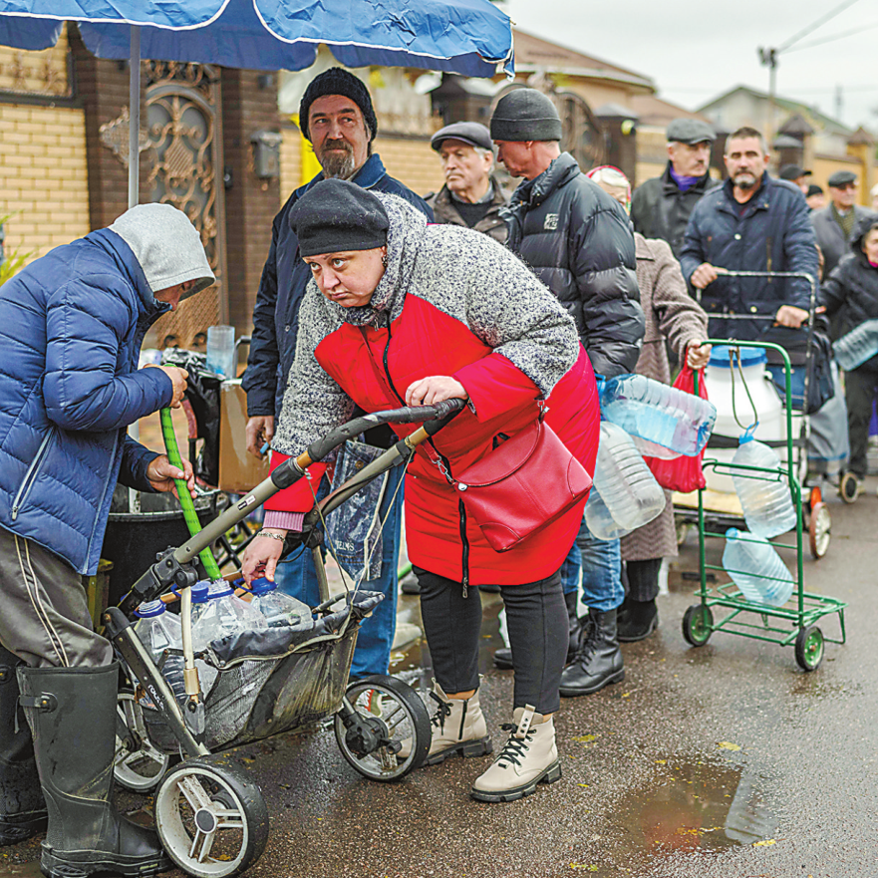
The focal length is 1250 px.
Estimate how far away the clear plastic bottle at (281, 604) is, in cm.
370.7
